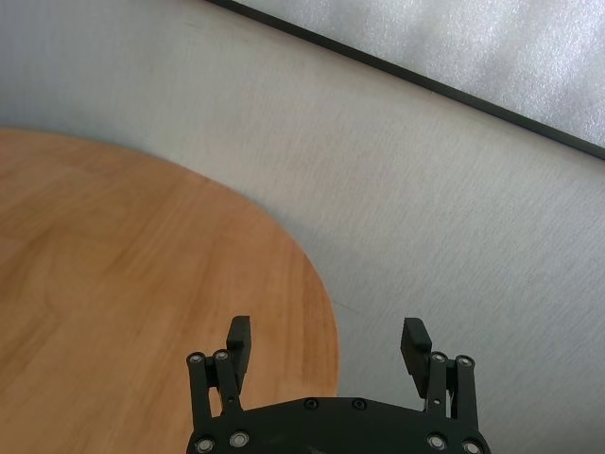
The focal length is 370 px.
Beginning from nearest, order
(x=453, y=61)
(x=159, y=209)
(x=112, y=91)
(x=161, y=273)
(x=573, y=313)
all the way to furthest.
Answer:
(x=161, y=273) < (x=453, y=61) < (x=159, y=209) < (x=573, y=313) < (x=112, y=91)

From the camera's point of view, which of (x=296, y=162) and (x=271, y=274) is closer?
(x=271, y=274)

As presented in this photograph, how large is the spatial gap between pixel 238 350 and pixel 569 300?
1.807 feet

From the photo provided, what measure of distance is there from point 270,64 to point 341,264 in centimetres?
31.2

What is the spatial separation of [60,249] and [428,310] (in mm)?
501

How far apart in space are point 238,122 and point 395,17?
25.1 cm

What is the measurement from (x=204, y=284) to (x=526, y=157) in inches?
16.43

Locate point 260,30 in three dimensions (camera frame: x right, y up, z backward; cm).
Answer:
(-5.5, 26.2, -48.9)

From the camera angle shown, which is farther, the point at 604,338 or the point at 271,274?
the point at 604,338

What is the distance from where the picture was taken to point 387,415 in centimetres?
10.5

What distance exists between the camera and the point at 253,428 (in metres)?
0.102

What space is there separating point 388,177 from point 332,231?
0.119 metres

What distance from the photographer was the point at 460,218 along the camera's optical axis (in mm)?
518

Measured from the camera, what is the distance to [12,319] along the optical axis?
0.276 meters

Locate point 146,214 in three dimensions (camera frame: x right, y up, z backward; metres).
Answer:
(-0.190, 0.018, -0.452)

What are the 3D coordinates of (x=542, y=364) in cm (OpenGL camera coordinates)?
(37.1, -21.0, -57.2)

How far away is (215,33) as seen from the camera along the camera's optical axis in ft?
1.661

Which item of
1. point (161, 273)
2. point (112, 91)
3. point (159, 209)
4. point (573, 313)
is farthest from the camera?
point (112, 91)

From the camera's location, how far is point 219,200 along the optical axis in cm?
54.2

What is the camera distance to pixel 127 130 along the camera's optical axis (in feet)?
1.969

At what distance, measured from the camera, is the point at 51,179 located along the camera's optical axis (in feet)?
1.470

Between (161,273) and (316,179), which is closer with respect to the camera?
(161,273)

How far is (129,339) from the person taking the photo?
296 millimetres
